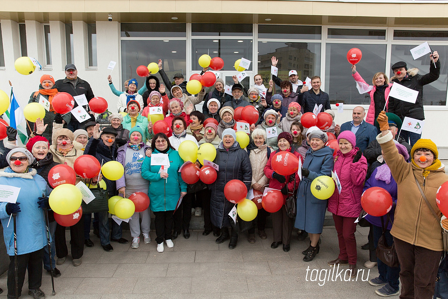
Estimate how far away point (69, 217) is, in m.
3.697
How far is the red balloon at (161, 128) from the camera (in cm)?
490.2
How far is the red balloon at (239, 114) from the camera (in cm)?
539.1
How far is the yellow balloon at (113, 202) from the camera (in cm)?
440.6
